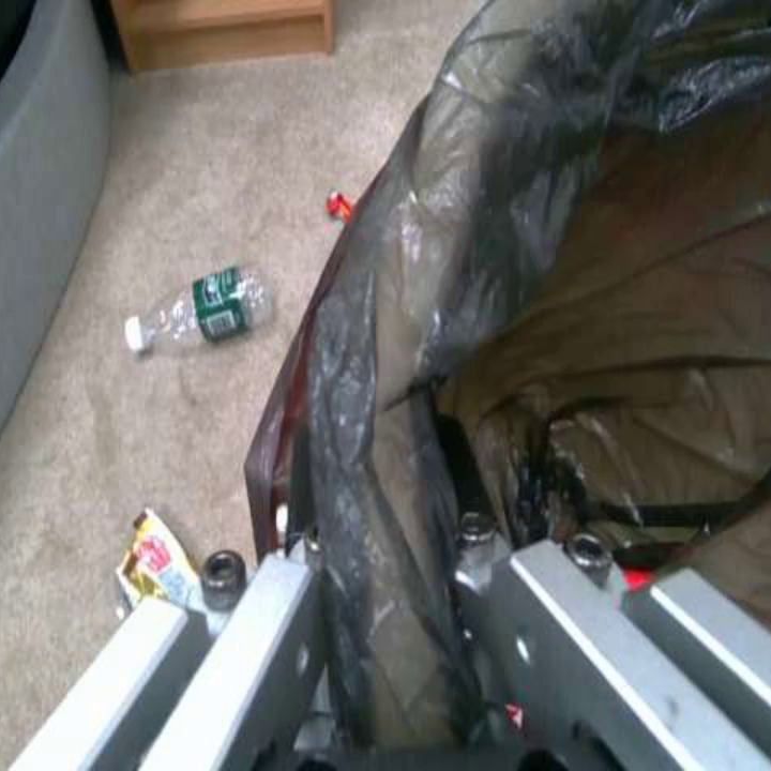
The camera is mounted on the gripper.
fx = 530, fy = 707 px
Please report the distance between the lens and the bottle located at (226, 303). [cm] 67.3
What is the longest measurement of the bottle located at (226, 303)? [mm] 190
